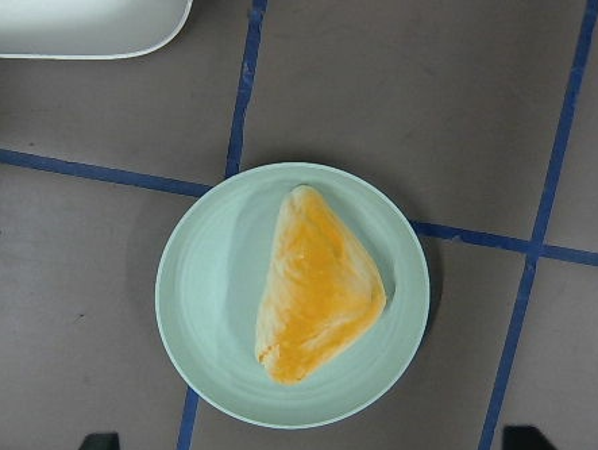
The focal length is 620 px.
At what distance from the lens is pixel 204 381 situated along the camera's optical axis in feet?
1.522

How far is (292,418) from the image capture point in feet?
1.558

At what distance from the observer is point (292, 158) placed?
0.458m

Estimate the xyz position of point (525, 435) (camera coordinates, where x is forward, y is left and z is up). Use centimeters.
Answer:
(14.1, -5.0, -4.6)

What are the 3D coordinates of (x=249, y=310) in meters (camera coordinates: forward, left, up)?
(0.468, 0.038, -0.064)

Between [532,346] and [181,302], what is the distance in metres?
0.275

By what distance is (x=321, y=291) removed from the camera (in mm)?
431

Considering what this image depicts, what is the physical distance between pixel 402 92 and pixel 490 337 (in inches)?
7.91

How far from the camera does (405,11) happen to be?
447 millimetres

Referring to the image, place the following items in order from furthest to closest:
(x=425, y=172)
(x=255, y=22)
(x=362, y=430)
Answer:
(x=362, y=430) > (x=425, y=172) > (x=255, y=22)

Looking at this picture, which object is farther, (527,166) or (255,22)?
(527,166)

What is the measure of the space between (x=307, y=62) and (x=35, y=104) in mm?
197

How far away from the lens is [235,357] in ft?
1.550

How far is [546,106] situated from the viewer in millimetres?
468

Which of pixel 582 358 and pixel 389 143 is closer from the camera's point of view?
pixel 389 143

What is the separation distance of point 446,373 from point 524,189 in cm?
15.4

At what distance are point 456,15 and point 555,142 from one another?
120 mm

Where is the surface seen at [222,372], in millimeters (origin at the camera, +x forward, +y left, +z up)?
(471, 58, -111)

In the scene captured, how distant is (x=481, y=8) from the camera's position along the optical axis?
1.483 feet

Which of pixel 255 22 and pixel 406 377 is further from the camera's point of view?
pixel 406 377

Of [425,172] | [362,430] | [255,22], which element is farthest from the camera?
[362,430]

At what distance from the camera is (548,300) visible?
0.494m

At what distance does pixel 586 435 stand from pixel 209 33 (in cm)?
43.1
